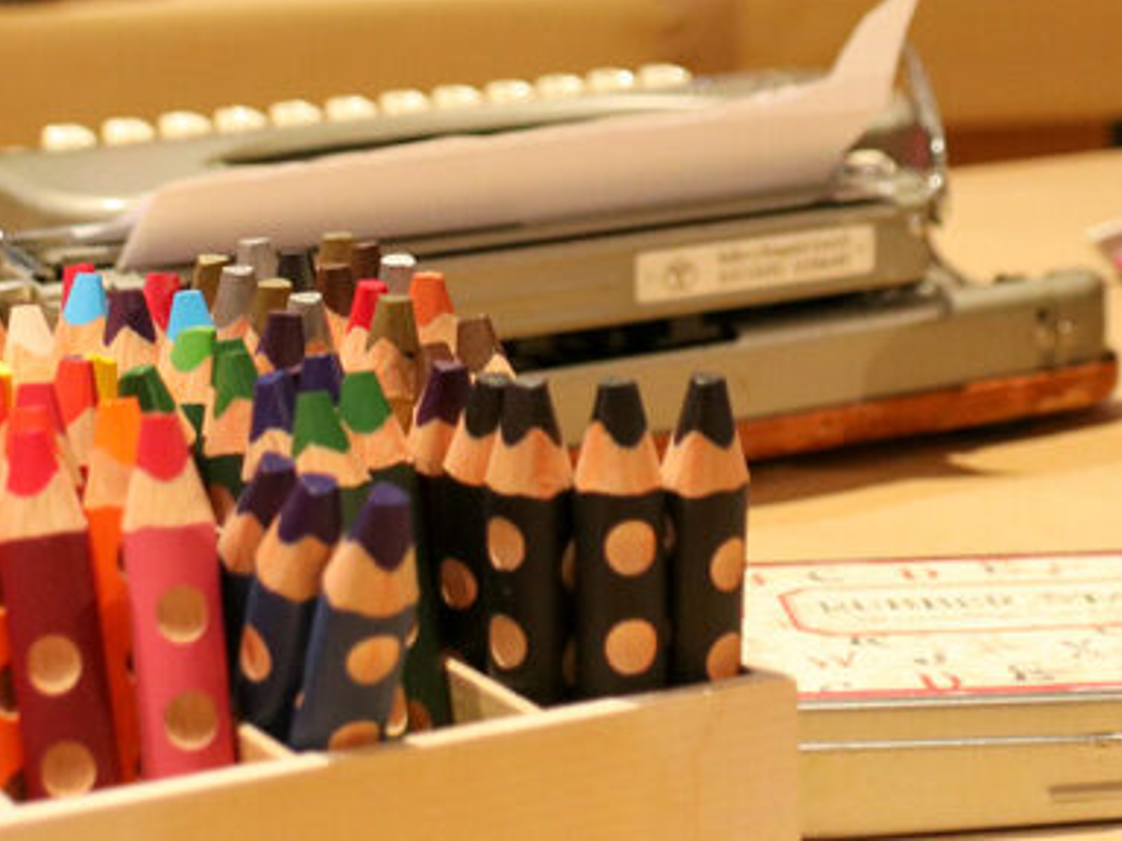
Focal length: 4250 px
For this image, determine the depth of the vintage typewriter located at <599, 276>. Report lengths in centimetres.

111.6

